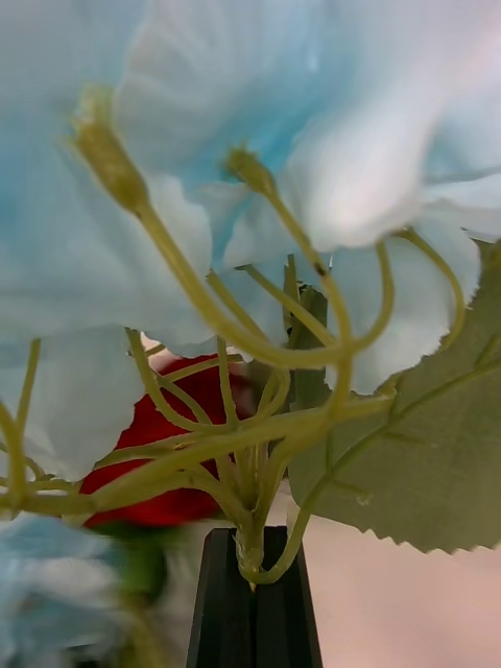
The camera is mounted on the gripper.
**Camera distance of point x=467, y=567?**
153mm

**Estimate the distance that separates point x=415, y=607 and point x=470, y=583.**
23mm

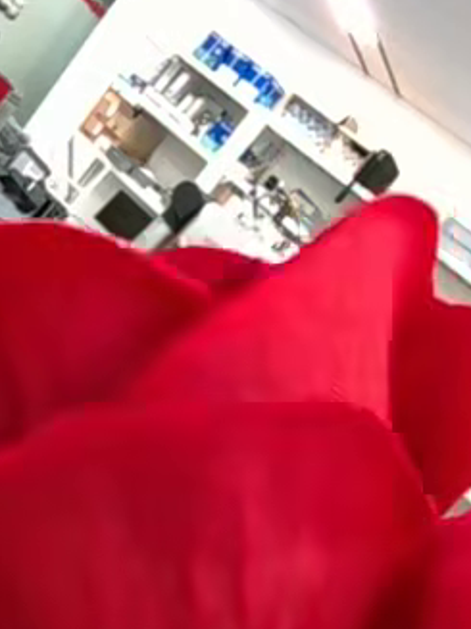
**Camera distance of point x=325, y=120?**
5605mm

**Estimate the distance that separates point x=231, y=24 and point x=325, y=120.**
1047mm

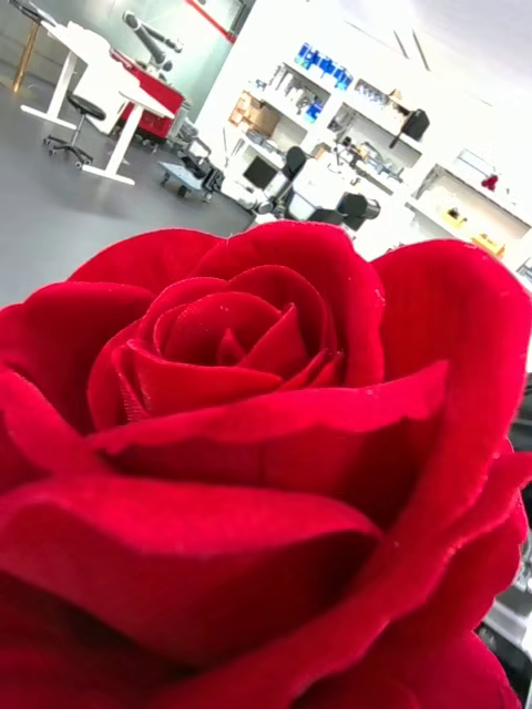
**Camera distance of point x=442, y=183?**
4878mm

**Estimate the distance that separates point x=62, y=86 and point x=140, y=187.**
1199mm

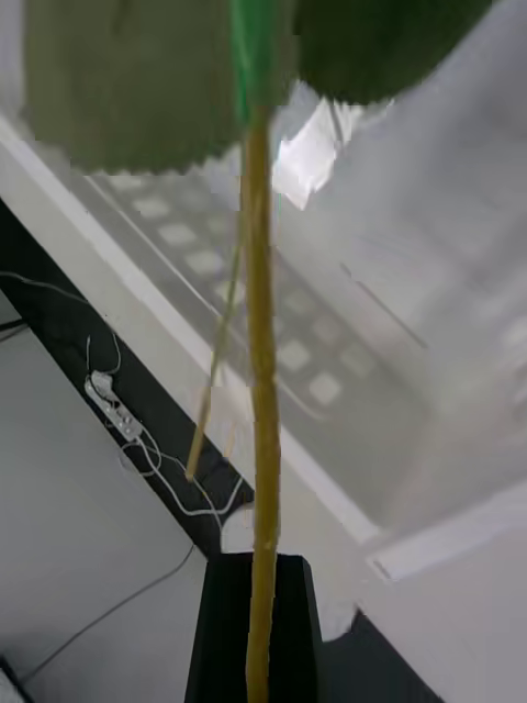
**Camera distance of point x=17, y=397?**
1750mm

**Estimate the distance that separates point x=469, y=89 and point x=177, y=281.**
174mm

